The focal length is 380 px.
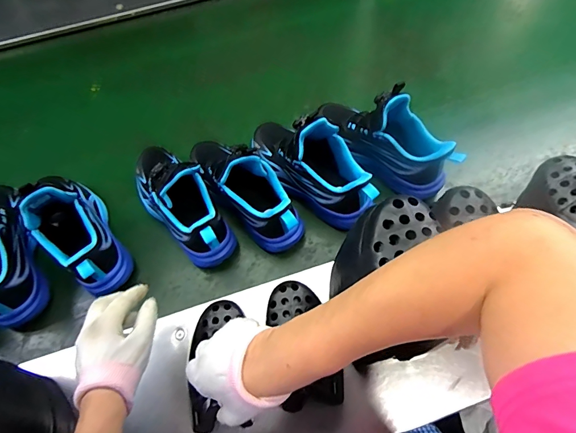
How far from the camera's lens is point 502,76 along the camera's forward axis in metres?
0.765

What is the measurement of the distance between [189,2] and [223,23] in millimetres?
141

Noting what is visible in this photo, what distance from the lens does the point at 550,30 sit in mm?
811

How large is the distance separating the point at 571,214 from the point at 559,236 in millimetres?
242

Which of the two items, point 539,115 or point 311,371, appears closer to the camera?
point 311,371

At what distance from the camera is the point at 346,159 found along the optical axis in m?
0.577

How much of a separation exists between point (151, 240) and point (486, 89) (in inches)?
27.73

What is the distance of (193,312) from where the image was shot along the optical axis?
54.4cm

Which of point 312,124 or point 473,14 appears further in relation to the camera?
point 473,14

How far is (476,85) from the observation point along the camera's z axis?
757 millimetres

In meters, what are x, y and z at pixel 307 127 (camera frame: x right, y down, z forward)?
(0.027, -0.125, 0.528)

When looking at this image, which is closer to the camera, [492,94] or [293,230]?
[293,230]

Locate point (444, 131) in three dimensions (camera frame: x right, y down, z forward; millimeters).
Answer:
(293, -159, 705)

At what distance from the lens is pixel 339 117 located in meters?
0.684

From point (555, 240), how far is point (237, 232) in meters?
0.471

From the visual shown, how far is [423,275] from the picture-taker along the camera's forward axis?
24.5 centimetres

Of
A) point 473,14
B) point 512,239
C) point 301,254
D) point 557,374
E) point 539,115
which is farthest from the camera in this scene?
point 473,14

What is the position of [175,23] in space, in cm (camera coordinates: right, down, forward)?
(-27.5, -47.1, 91.9)

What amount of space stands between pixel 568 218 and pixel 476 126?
353 mm

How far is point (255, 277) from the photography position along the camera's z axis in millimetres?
588

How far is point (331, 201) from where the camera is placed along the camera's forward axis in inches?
22.41

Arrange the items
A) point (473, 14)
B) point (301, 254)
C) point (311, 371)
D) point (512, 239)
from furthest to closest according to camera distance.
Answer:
1. point (473, 14)
2. point (301, 254)
3. point (311, 371)
4. point (512, 239)

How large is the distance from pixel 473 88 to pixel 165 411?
2.579ft
